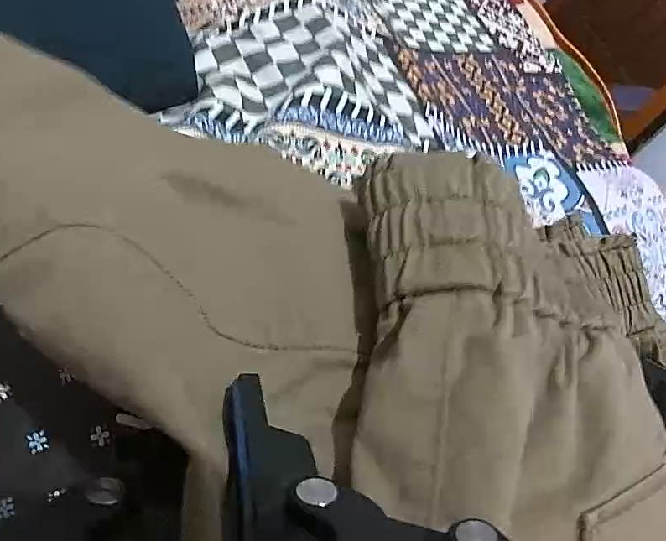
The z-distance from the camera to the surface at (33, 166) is 10.5cm.
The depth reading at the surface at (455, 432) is 12.6cm.
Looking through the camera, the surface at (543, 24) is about 54.8cm away.
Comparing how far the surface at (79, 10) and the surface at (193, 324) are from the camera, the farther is the surface at (79, 10).
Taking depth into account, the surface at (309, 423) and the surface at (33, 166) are 9.6cm apart.
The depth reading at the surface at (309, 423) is 13.3cm.
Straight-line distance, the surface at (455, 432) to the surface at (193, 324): 7.1cm.
